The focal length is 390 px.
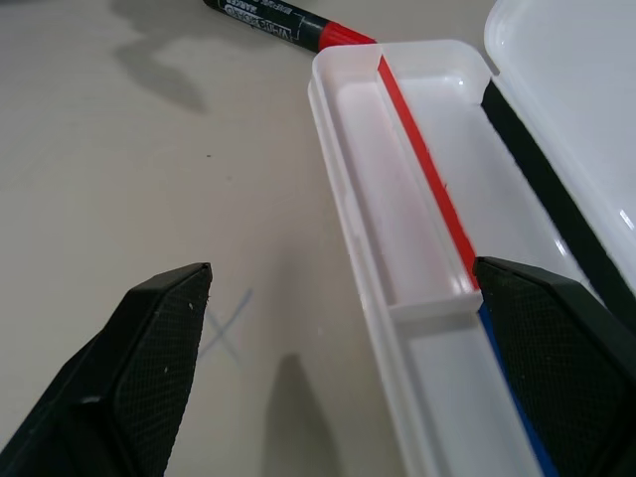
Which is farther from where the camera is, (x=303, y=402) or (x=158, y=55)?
(x=158, y=55)

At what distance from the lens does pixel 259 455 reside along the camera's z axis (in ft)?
0.400

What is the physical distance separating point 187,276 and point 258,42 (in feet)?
0.670

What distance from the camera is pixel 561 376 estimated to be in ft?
0.221

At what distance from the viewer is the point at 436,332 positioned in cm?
14.3

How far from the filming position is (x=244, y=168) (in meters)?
0.186

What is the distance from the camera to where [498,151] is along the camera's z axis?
19.2 cm

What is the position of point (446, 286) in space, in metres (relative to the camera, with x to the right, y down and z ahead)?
(0.053, 0.019, 0.154)

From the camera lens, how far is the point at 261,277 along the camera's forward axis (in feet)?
0.504

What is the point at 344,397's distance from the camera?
0.432ft

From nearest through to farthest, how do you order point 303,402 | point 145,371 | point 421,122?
point 145,371 → point 303,402 → point 421,122

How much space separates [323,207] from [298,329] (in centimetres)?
5.8

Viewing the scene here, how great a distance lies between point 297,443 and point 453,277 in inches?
3.37

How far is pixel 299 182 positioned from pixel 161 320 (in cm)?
12.1

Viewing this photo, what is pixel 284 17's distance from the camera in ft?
0.737

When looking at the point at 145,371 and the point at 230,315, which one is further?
the point at 230,315

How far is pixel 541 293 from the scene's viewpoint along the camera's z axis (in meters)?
0.074

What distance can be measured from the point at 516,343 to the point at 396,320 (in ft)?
0.214

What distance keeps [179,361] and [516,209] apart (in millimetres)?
154

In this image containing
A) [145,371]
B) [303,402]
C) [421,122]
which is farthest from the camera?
[421,122]

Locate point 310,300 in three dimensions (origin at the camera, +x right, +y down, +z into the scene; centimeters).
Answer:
(-0.1, 2.4, 15.0)

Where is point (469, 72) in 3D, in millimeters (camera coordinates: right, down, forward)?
(86, -91, 214)
